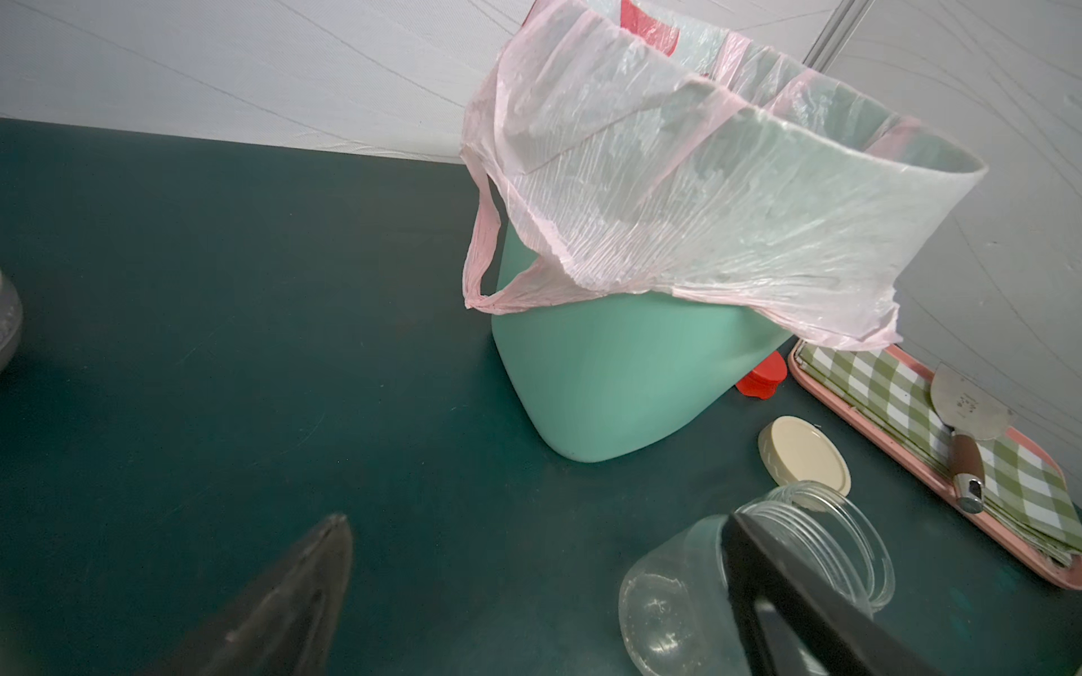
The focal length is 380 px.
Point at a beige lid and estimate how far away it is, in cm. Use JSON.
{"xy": [798, 454], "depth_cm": 36.3}
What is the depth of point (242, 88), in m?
0.441
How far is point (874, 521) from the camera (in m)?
0.359
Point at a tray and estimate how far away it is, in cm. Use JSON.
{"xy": [836, 404], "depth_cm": 43.6}
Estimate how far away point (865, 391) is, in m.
0.474
